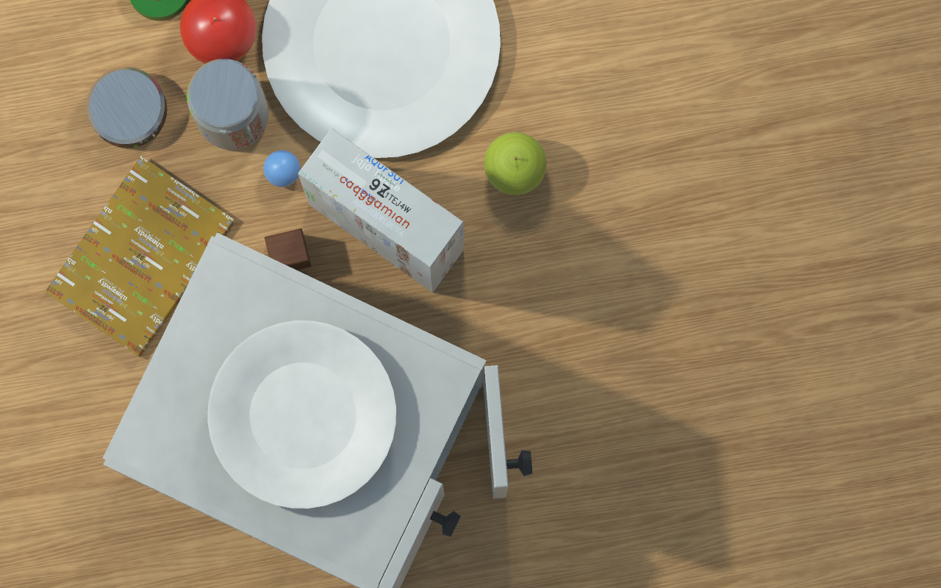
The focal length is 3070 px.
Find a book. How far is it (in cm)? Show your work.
Position in the image: (138, 256)
Edge pixels: (91, 324), (188, 187)
Apparent size = √((188 - 91)² + (324 - 187)²) = 168 px
Physical size ≈ 18.1 cm
Depth = focal length · physical size / apparent size = 3070 · 18.1 / 168 = 330.8 cm
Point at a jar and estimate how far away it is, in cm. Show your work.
Position in the image: (228, 104)
Edge pixels: (194, 121), (261, 87)
Apparent size = √((261 - 194)² + (121 - 87)²) = 75 px
Physical size ≈ 7.8 cm
Depth = focal length · physical size / apparent size = 3070 · 7.8 / 75 = 319.3 cm
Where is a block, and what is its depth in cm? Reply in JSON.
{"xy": [289, 249], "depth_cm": 328.9}
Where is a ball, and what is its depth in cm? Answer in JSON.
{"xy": [281, 168], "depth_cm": 331.2}
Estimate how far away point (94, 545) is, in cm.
330.4
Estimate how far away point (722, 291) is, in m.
3.337
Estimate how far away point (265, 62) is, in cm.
334.7
